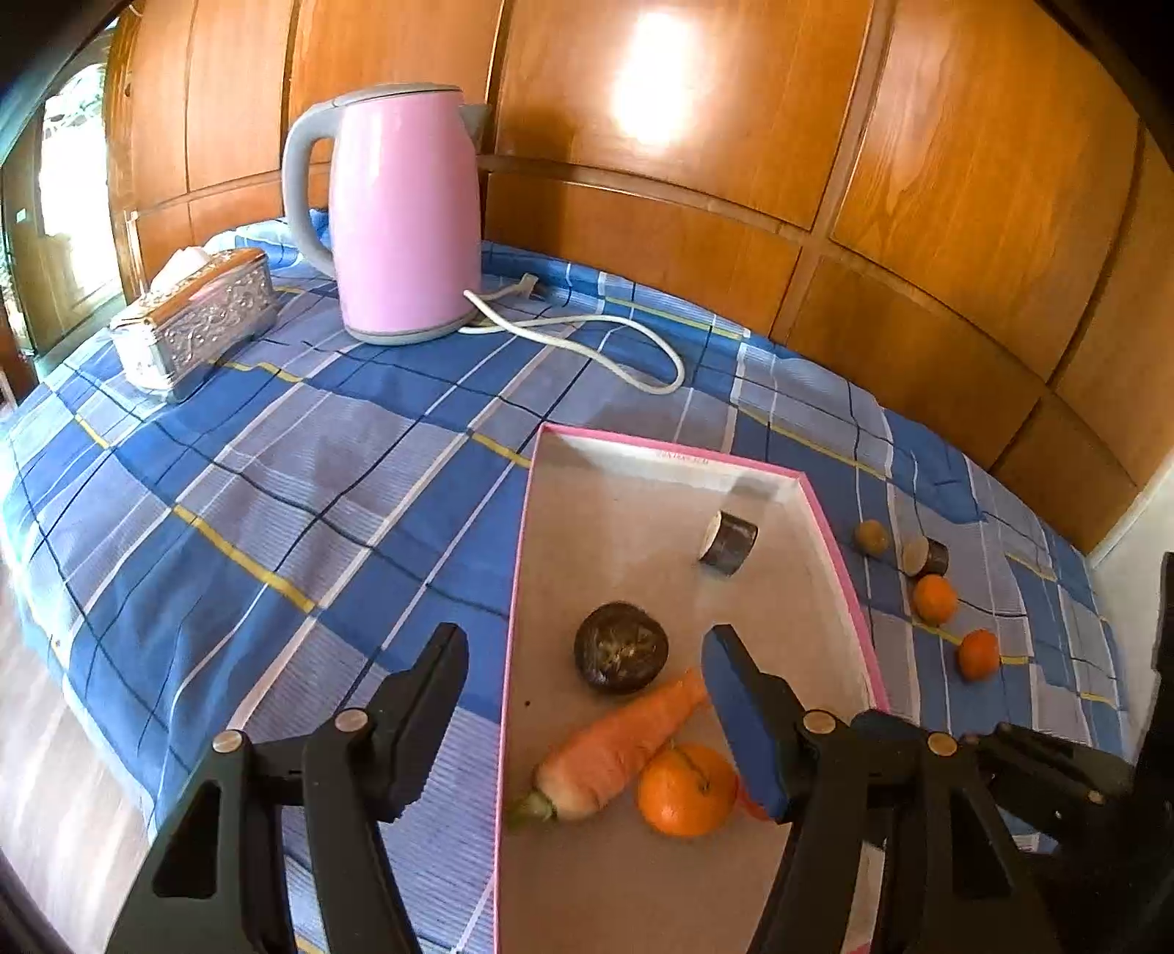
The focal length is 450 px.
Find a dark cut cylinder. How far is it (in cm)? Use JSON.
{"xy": [727, 544], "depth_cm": 23.7}
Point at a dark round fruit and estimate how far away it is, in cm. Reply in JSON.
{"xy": [621, 646], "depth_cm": 18.6}
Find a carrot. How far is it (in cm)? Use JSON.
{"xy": [617, 742], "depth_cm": 15.3}
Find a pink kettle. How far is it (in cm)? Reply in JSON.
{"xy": [404, 213], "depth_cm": 28.7}
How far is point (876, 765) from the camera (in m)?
0.063
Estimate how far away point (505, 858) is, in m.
0.135
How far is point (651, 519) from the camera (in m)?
0.271
